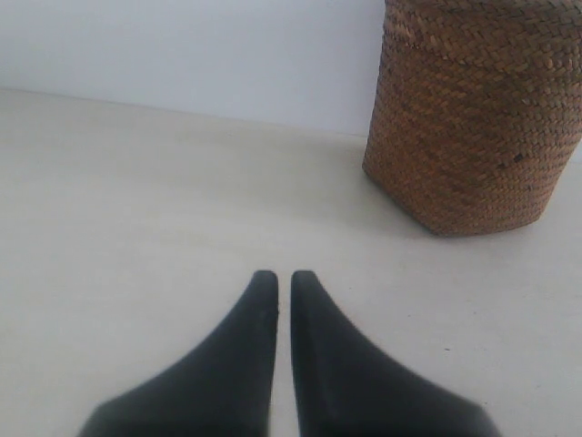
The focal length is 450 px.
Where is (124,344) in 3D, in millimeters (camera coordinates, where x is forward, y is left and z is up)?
(321, 117, -104)

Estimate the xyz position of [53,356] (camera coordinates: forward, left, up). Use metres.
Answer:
(0.305, 0.159, -0.107)

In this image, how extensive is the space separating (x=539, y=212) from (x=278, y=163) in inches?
12.32

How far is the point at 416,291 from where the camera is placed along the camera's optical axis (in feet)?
1.345

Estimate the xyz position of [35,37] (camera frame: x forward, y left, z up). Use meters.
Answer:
(0.612, 0.343, 0.217)

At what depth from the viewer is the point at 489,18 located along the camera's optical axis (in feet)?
1.190

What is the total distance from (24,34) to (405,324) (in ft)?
1.991

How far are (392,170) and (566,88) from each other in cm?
18.3

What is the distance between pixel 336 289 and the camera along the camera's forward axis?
15.67 inches

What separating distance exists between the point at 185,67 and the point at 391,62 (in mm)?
300

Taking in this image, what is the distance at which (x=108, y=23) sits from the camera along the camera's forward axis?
0.594 metres

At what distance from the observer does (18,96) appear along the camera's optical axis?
0.646 m

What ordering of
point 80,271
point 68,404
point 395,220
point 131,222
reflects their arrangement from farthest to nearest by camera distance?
1. point 395,220
2. point 131,222
3. point 80,271
4. point 68,404

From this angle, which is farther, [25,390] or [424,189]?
[424,189]

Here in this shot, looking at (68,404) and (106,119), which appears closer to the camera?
(68,404)

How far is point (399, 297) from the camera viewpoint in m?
0.401

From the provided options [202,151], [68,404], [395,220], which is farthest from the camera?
[202,151]

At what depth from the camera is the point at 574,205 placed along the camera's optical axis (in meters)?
0.593

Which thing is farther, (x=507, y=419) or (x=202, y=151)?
(x=202, y=151)

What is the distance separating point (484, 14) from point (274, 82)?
324 millimetres

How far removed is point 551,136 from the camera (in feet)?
1.384

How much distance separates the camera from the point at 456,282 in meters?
0.429
